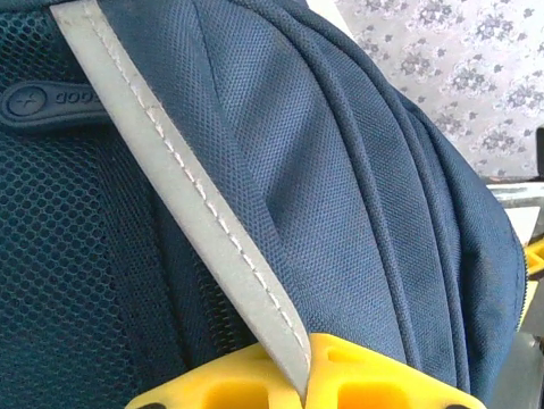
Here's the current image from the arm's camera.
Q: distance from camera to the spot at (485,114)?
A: Roughly 27.9 inches.
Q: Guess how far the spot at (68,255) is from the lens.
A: Roughly 4.3 inches.
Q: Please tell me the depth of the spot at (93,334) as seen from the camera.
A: Roughly 4.3 inches.
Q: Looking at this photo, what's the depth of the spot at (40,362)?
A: Roughly 4.2 inches.
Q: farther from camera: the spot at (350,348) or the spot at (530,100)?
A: The spot at (530,100).
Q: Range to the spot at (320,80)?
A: Roughly 4.9 inches.
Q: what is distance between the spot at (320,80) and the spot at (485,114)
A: Roughly 26.9 inches.
